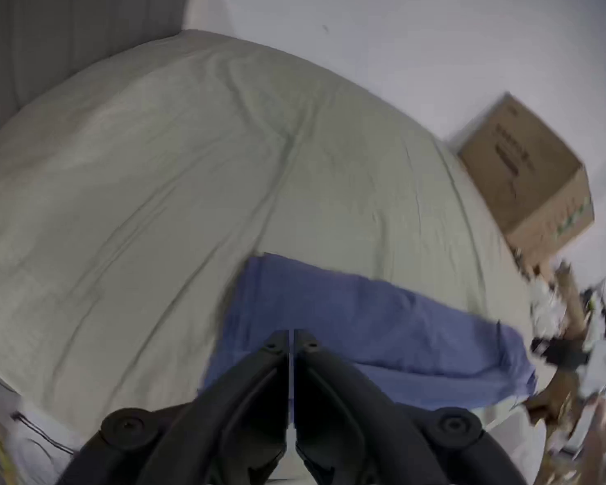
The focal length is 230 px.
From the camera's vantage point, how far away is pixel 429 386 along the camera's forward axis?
8.71 inches

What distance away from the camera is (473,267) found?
43.2 cm

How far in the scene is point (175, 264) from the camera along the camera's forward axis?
18.4cm

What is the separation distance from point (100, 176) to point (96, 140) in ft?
0.245

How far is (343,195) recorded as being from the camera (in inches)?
13.30

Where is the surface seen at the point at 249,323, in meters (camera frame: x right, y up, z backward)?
(-0.045, -0.069, -0.187)

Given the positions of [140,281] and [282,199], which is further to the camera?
[282,199]

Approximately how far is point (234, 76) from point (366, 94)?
61.2 centimetres

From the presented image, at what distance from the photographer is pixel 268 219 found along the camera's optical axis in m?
0.255

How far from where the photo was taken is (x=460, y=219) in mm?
526

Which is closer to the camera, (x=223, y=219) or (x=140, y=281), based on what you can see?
(x=140, y=281)

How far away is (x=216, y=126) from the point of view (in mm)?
303

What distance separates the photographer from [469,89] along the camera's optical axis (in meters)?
0.787

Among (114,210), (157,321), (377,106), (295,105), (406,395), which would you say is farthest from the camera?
(377,106)

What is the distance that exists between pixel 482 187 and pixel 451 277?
86.3cm

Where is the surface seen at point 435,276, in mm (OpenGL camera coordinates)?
(218, -56, -343)

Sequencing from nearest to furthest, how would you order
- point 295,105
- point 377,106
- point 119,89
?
point 119,89 < point 295,105 < point 377,106

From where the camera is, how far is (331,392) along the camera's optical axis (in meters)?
0.065

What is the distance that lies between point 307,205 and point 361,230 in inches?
3.32

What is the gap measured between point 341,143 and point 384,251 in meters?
0.239

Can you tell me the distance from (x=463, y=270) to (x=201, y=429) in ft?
1.642

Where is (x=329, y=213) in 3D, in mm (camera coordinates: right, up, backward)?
(35, 38, -303)

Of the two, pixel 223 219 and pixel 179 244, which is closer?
pixel 179 244
